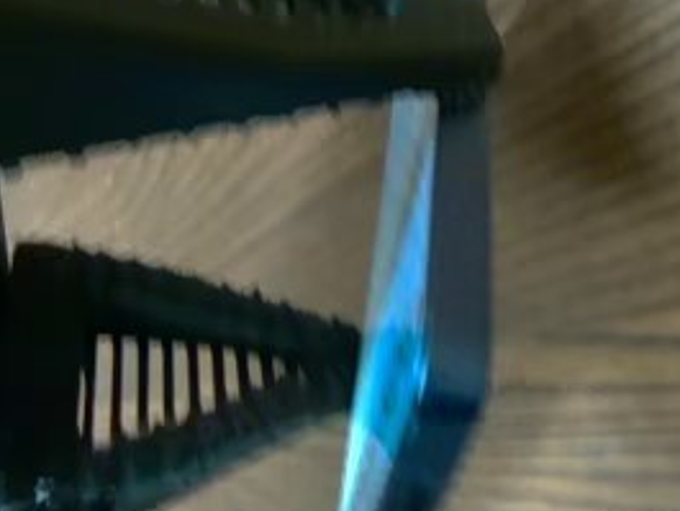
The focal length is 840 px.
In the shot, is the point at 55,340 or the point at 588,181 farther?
the point at 588,181

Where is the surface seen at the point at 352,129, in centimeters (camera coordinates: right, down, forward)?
(0.6, -4.6, 30.2)

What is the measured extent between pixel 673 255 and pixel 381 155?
0.389ft

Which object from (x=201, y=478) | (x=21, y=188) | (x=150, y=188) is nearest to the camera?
(x=201, y=478)

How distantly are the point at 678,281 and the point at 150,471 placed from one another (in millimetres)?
128

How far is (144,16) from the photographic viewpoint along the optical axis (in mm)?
86

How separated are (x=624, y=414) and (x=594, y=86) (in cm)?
8.8

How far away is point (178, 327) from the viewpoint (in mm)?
176

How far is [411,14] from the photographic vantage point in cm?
11.4

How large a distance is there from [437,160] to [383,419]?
1.36 inches

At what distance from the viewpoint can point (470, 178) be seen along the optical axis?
108mm

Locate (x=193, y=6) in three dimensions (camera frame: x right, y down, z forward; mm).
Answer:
(-15, -27, 91)

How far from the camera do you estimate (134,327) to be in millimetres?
178

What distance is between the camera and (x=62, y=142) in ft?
0.290

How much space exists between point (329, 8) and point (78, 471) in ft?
0.296

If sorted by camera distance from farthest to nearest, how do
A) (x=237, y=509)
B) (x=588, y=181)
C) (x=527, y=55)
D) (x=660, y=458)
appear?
(x=237, y=509)
(x=527, y=55)
(x=588, y=181)
(x=660, y=458)

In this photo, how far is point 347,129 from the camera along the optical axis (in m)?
0.305

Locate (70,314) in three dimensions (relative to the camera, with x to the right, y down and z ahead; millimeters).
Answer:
(-53, 12, 173)

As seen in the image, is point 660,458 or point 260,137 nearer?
point 660,458

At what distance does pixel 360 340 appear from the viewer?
0.176 m

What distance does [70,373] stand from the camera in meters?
0.164

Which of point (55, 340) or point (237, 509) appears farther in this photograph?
point (237, 509)

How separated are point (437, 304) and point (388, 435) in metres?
0.018
